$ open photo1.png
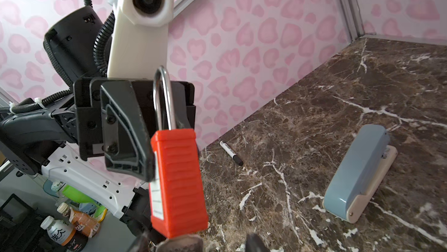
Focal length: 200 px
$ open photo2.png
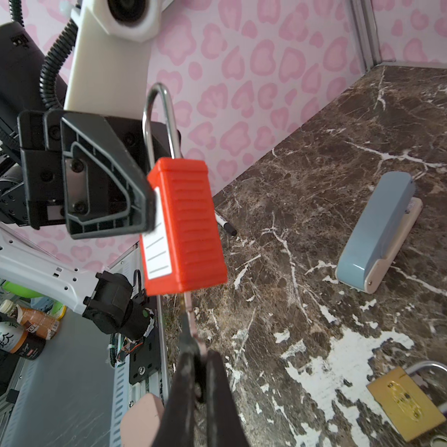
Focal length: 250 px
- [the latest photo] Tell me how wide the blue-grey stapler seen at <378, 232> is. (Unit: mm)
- 68 mm
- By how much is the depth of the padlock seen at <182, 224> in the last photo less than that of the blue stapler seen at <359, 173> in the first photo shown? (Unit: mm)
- 220 mm
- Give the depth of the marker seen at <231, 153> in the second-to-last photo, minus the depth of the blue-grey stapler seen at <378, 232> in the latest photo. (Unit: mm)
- 299 mm
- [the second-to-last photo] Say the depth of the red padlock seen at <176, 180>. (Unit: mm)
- 94 mm
